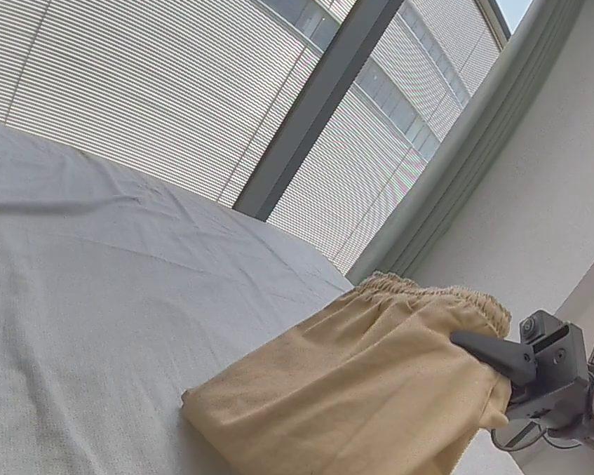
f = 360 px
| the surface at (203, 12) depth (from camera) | 1.19 metres |
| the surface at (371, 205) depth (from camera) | 1.95 metres |
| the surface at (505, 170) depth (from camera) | 2.11 metres |
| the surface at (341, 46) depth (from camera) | 1.51 metres |
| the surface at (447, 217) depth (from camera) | 2.13 metres |
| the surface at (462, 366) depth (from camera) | 0.23 metres |
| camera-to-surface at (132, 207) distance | 0.75 metres |
